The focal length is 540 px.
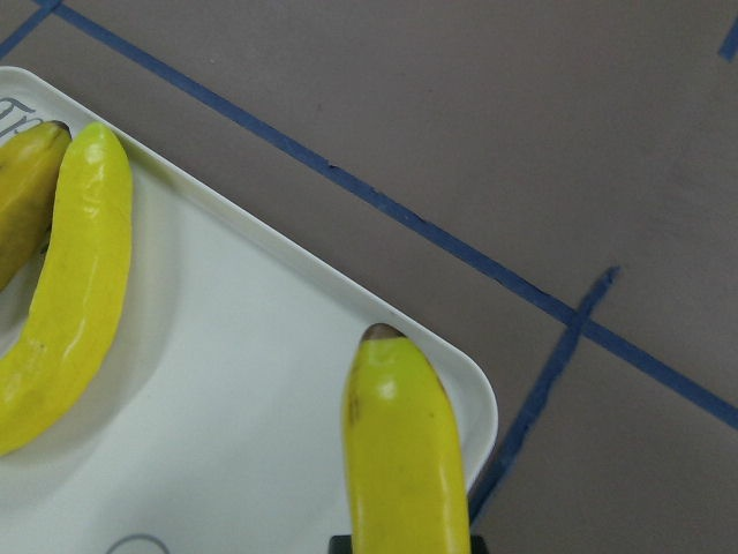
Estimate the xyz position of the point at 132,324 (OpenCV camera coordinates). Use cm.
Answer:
(-13.0, 2.4, 29.3)

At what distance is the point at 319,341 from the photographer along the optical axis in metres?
0.286

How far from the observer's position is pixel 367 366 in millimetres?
159

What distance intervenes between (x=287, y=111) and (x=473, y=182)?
12.4 centimetres

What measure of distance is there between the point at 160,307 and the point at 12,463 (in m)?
0.105

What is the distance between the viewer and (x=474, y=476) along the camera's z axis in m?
0.255

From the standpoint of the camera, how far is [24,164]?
292 mm

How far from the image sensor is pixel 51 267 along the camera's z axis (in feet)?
0.886

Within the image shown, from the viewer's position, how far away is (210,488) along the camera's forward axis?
26.3 centimetres

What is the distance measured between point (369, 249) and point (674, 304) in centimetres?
16.8

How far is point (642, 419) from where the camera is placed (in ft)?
0.891

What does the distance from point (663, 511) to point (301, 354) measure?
0.635 feet

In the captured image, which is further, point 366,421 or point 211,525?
point 211,525

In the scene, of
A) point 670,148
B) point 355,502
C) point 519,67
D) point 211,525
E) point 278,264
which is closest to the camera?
point 355,502

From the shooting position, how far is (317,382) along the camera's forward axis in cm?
27.9

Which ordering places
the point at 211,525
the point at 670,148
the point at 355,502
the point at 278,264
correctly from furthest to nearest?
the point at 670,148, the point at 278,264, the point at 211,525, the point at 355,502

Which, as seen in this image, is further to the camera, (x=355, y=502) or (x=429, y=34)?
(x=429, y=34)

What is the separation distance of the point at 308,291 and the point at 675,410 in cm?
20.0

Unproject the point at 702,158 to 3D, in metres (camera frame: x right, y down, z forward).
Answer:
(0.199, -0.072, 0.319)

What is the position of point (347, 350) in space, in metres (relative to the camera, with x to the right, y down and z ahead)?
(-0.012, 0.037, 0.284)

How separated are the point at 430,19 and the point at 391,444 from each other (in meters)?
0.309

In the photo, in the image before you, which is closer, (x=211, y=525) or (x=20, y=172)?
(x=211, y=525)

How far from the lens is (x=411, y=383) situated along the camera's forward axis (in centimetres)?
15.3
